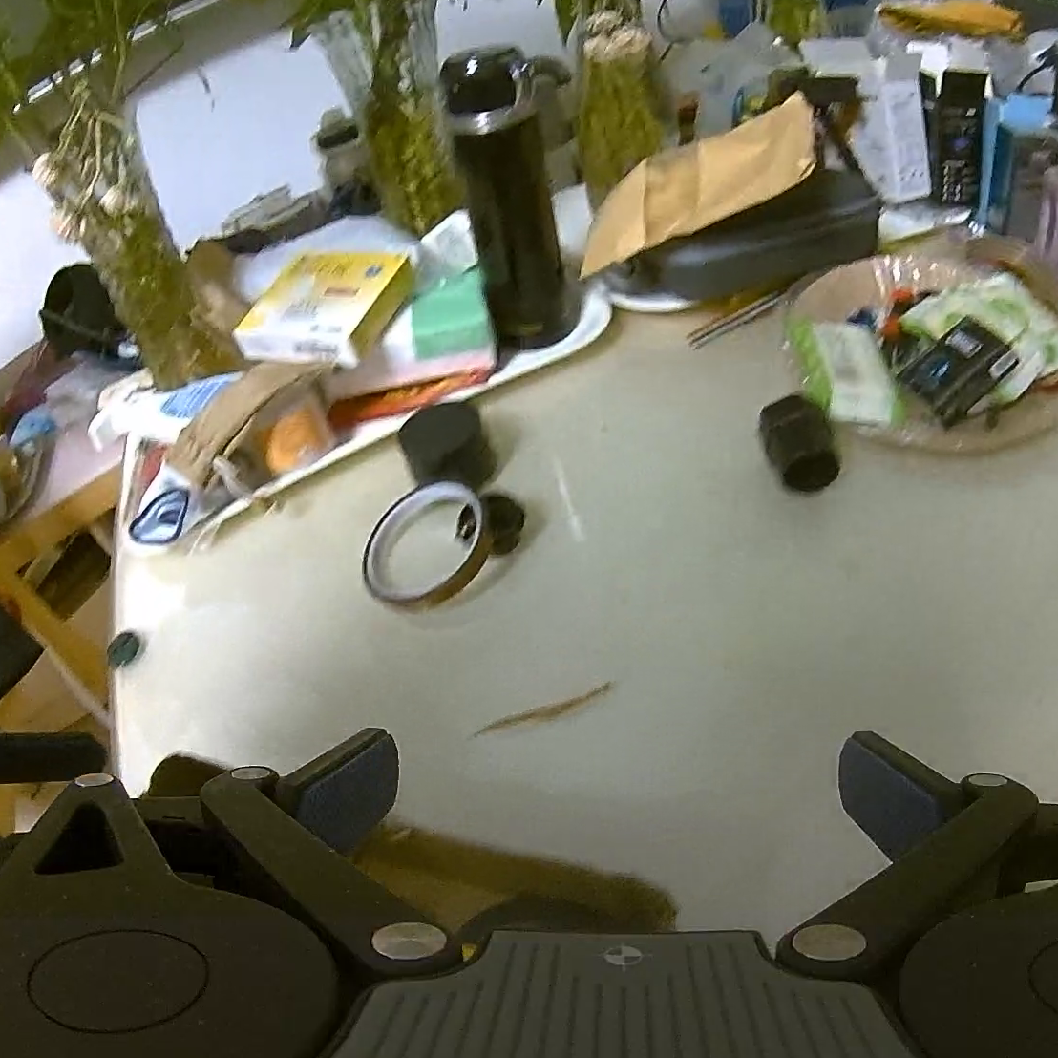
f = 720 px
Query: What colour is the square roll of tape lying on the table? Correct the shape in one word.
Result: Round
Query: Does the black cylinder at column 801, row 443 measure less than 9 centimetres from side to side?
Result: yep
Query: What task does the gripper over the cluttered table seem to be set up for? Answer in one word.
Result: Grasping
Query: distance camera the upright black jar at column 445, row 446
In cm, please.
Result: 43.1 centimetres
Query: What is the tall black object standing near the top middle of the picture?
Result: It is a thermos-style jug with a handle.
